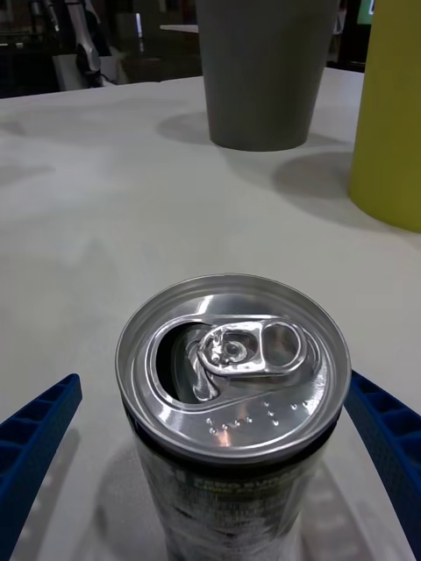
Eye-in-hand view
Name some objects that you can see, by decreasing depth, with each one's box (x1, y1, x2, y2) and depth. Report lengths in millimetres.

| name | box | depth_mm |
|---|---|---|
| gray cup | [196, 0, 338, 151] | 417 |
| yellow-green cup | [350, 0, 421, 232] | 309 |
| silver beverage can | [116, 274, 351, 561] | 72 |

